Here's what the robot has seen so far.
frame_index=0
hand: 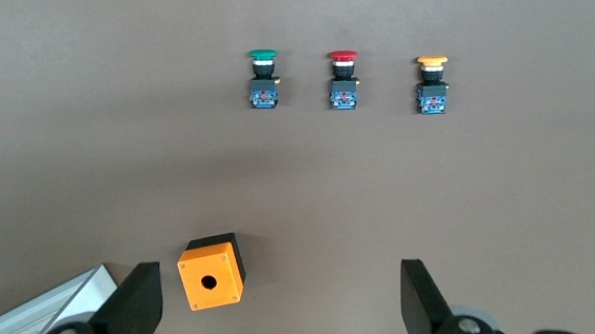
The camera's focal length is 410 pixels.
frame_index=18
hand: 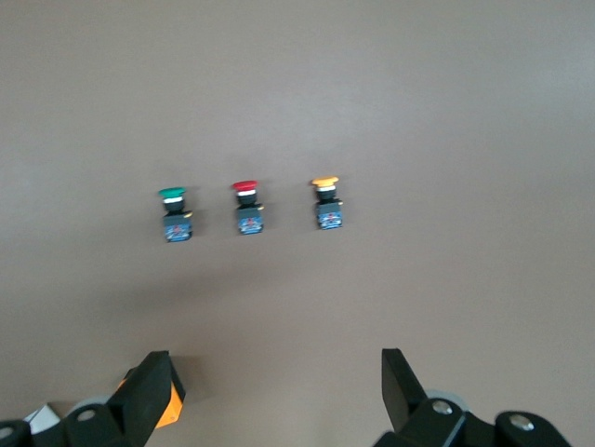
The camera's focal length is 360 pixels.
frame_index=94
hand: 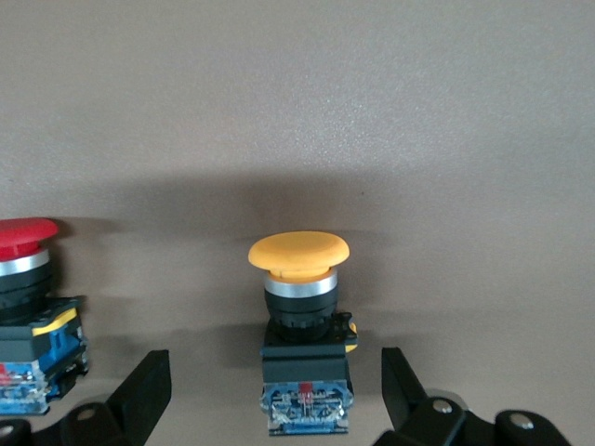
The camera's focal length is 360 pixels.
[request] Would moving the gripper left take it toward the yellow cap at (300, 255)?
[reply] No
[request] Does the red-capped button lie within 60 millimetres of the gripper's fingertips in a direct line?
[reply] No
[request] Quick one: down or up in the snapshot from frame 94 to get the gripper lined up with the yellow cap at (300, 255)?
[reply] up
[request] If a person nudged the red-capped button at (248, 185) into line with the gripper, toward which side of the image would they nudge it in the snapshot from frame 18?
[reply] right
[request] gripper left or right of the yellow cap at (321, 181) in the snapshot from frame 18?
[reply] left
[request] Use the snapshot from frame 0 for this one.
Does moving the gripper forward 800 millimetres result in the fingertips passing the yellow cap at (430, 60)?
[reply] Yes
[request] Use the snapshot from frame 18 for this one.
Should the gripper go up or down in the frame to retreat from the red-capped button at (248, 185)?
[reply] down
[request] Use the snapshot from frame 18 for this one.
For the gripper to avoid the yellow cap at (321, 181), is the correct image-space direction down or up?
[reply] down
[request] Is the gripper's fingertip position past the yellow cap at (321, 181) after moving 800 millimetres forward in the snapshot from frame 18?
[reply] Yes
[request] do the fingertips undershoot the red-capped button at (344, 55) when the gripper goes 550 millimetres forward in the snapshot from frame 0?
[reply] No
